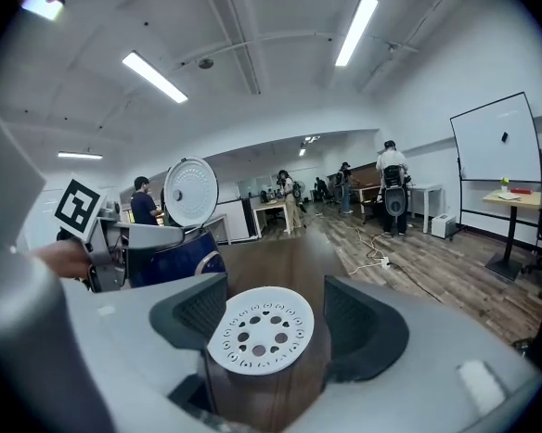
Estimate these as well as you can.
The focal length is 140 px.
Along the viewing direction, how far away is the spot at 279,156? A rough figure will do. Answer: It's roughly 503 centimeters from the lens.
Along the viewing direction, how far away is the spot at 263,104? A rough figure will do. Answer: It's roughly 258 centimeters from the lens.
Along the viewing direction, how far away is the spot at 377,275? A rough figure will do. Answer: It's roughly 121 centimeters from the lens.
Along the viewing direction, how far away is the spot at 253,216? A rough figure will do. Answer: It's roughly 316 centimeters from the lens.
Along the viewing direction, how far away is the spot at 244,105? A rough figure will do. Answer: It's roughly 262 centimeters from the lens.
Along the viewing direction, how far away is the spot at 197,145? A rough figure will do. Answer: It's roughly 291 centimeters from the lens.
